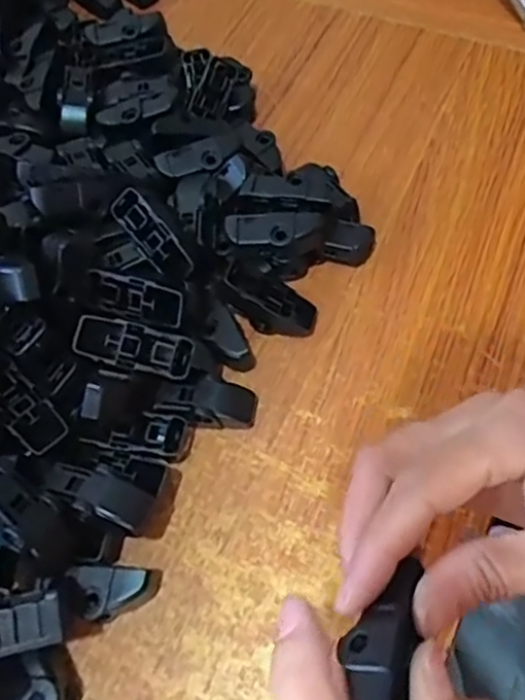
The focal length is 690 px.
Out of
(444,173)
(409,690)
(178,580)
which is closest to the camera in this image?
(409,690)

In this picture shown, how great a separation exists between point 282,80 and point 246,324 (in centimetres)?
17.1

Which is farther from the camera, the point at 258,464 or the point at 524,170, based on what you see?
the point at 524,170

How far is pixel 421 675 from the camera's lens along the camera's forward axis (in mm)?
196

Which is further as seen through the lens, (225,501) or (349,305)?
(349,305)

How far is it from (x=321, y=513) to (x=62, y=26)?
13.37 inches

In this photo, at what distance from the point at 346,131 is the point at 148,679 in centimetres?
28.4

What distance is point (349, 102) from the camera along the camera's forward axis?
39.1cm

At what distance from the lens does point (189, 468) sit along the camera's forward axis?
308 millimetres

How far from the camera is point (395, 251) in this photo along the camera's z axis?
0.34 metres

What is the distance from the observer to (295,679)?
0.17 metres

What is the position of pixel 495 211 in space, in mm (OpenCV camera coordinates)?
(122, -72, 346)

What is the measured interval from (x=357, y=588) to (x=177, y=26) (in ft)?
1.22

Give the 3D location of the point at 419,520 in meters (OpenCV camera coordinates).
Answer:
(0.047, 0.050, 0.208)

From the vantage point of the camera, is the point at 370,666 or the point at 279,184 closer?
the point at 370,666

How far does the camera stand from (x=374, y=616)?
0.685 ft

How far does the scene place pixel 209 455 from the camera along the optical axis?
0.31 metres

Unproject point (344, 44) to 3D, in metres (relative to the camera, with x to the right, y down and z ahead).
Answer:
(0.051, -0.193, 0.414)

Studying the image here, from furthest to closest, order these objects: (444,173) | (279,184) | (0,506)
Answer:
(444,173) > (279,184) > (0,506)

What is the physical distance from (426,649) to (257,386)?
14.7 cm

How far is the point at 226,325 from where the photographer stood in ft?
1.05

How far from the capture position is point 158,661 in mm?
276

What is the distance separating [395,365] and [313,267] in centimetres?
6.8
